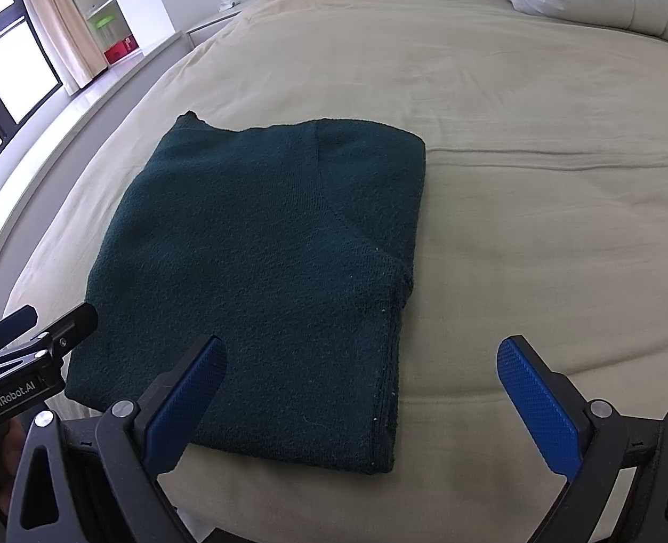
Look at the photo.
Looking at this photo, what's the depth of the spot at 383,250?

17 centimeters

Estimate, in the real 3D scene, the distance from the spot at 383,250 to the spot at 170,337.

13 centimeters

What is the distance between the camera and the spot at 170,337?

17 centimeters

